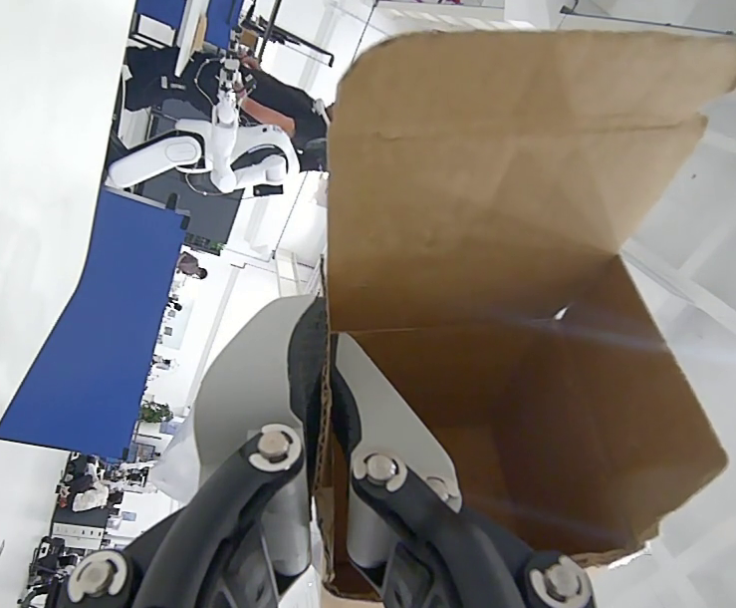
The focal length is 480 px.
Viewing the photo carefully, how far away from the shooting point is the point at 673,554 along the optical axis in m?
4.745

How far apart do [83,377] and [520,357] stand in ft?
3.619

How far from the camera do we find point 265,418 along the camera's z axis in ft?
0.329

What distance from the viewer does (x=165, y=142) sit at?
7.891 ft

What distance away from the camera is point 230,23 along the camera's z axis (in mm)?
2640

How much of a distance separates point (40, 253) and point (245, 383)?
15.70 inches

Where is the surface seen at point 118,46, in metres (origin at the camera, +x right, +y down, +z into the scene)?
(-0.257, -0.267, 0.482)

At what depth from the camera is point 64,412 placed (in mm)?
1039

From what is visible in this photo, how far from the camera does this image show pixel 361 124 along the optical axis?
0.115m

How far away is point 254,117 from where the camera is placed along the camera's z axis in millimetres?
2451

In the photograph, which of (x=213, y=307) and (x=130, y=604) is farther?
(x=213, y=307)

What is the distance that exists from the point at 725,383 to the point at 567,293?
18.766 ft

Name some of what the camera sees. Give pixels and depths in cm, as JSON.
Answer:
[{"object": "carton", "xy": [501, 205], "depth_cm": 14.8}]

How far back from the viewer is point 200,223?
6.054 m

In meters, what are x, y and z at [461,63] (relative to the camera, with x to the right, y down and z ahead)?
(0.020, -0.052, 0.108)

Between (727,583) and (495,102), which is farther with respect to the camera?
(727,583)

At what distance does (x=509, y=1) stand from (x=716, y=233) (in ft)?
12.903

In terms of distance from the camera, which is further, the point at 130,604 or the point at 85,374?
the point at 85,374
